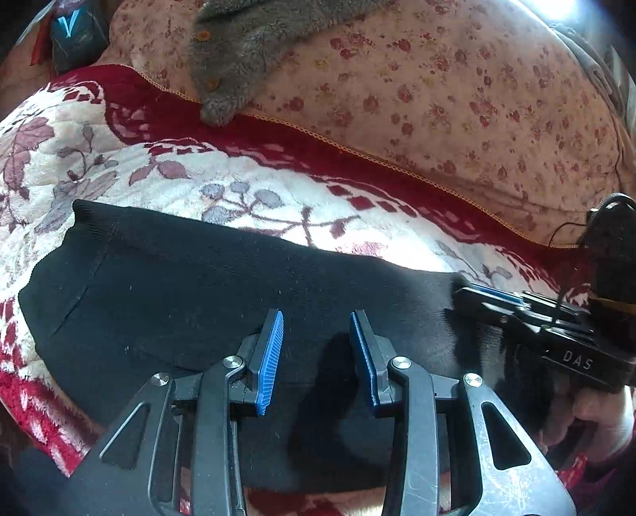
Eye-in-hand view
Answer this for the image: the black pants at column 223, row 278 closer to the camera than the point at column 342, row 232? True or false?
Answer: true
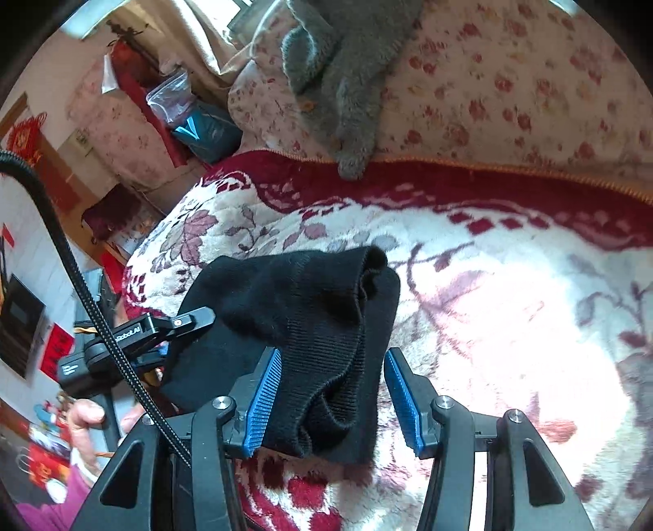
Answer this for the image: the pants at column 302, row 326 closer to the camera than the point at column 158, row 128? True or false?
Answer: true
